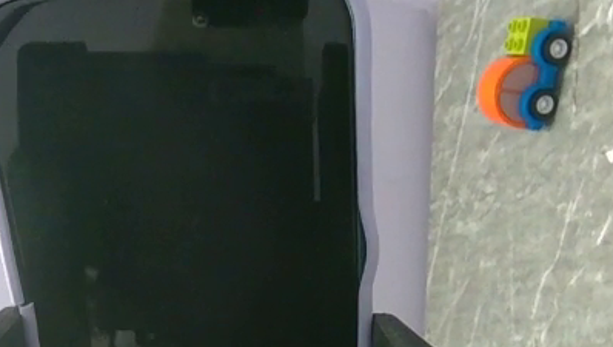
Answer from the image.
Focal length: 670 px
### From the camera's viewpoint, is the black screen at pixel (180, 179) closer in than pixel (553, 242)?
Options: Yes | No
Yes

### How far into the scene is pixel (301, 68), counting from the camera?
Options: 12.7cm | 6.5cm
12.7cm

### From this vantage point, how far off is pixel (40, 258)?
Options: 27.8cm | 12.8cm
12.8cm

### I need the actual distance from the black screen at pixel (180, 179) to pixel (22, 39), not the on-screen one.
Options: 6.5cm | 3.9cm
3.9cm

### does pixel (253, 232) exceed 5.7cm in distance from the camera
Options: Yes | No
Yes

